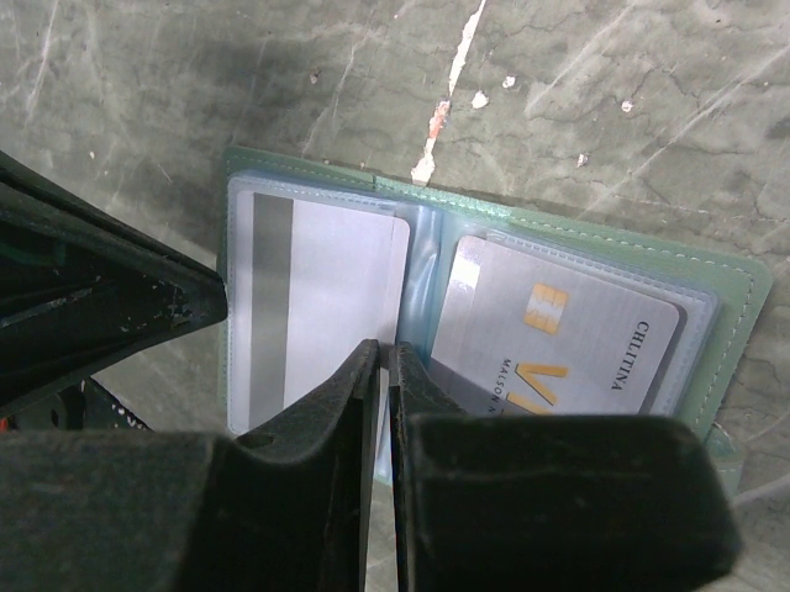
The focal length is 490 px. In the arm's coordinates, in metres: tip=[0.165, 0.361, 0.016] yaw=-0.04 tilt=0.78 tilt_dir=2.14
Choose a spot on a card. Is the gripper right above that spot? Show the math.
Card: at (326, 296)
Spot straight below the gripper: (404, 340)
Error right in the image ≈ -0.021 m
Error up in the image ≈ 0.015 m
Image right, in the arm's axes = (cos(yaw), sin(yaw)) = (cos(-0.04), sin(-0.04)) = (0.999, -0.040)
Image up, in the arm's axes = (-sin(yaw), cos(yaw)) = (0.040, 0.999)
Move = error right × image right + error up × image up = -0.021 × (0.999, -0.040) + 0.015 × (0.040, 0.999) = (-0.020, 0.016) m
Goal = tip + move = (0.165, 0.361) + (-0.020, 0.016) = (0.145, 0.377) m
Distance to move = √((-0.020)² + 0.016²) = 0.026 m
Lined up (within 0.02 m)? 0.026 ≥ 0.02, so no
